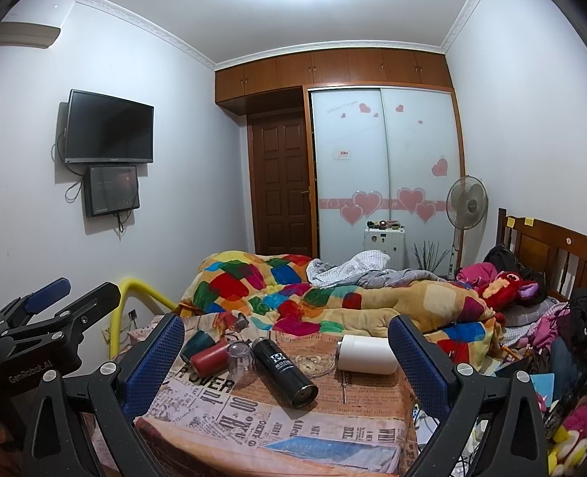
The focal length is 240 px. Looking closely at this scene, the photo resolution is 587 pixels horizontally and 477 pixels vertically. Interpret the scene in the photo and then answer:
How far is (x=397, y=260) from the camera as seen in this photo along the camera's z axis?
195.1cm

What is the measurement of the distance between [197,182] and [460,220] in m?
2.34

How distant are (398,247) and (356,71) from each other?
176.8 centimetres

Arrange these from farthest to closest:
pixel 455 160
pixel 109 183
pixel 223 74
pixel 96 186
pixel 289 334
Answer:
pixel 223 74 > pixel 455 160 > pixel 109 183 > pixel 96 186 > pixel 289 334

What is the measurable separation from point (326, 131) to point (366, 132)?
0.40m

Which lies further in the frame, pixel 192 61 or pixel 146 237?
pixel 192 61

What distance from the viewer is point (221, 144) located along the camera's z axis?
257.8cm

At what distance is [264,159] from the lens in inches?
120.53

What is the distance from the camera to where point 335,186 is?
2324 mm

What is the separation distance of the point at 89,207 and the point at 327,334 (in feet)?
4.48

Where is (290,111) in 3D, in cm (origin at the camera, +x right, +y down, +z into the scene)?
(-2.8, -164.5, 284.3)

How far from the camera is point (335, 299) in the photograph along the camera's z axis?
39.14 inches

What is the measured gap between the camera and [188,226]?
204.8cm

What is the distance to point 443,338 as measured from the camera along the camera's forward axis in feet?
2.09

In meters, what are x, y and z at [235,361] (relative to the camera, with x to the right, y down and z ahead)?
(-0.125, 0.267, 0.467)

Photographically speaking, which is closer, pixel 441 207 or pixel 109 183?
pixel 109 183

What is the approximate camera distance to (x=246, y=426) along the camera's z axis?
356 millimetres
